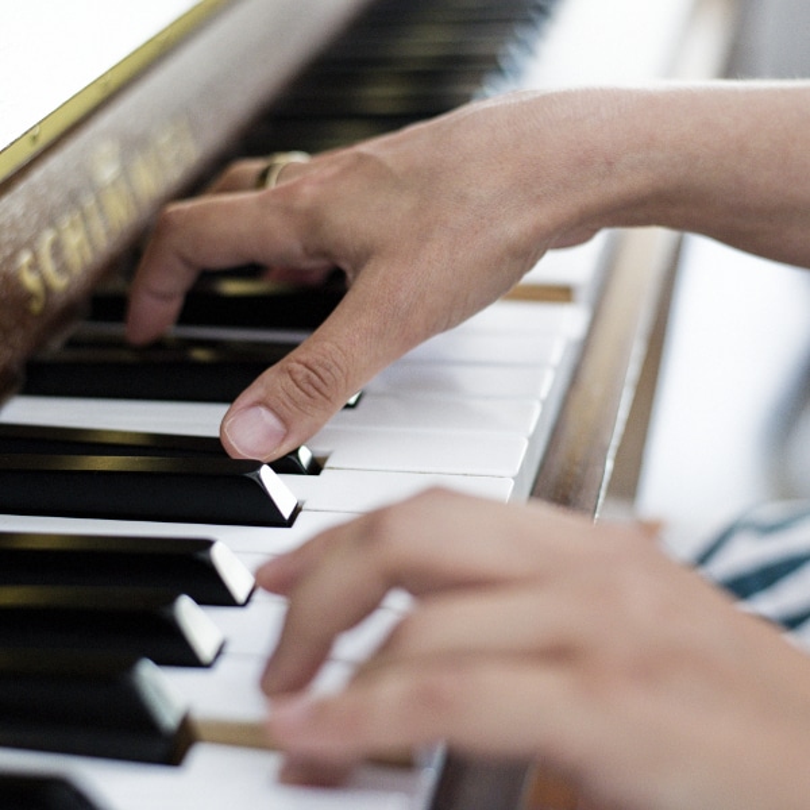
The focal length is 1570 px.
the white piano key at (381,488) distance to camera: 37.7 centimeters
